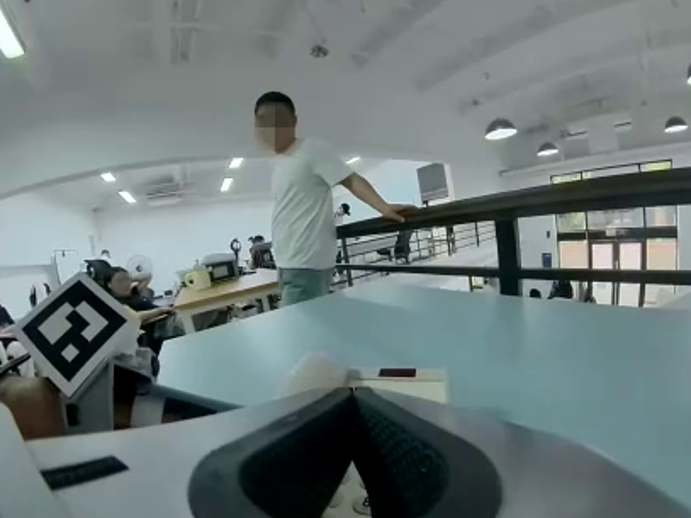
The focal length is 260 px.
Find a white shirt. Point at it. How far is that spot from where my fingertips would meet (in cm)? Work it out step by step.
Where the fingertips would meet: pixel (345, 382), depth: about 10.7 cm
White shirt: pixel (304, 172), depth: about 118.5 cm
Forward = object depth - fingertip depth = 118.5 - 10.7 = 107.8 cm
Right of the fingertips: about -26.5 cm
Down from the fingertips: about -48.5 cm
Straight-line distance = sqrt(forward^2 + right^2 + down^2) = sqrt(107.8^2 + (-26.5)^2 + (-48.5)^2) = 121.1 cm
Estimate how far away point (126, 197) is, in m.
4.516
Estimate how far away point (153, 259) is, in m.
5.101
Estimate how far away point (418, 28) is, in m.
2.719
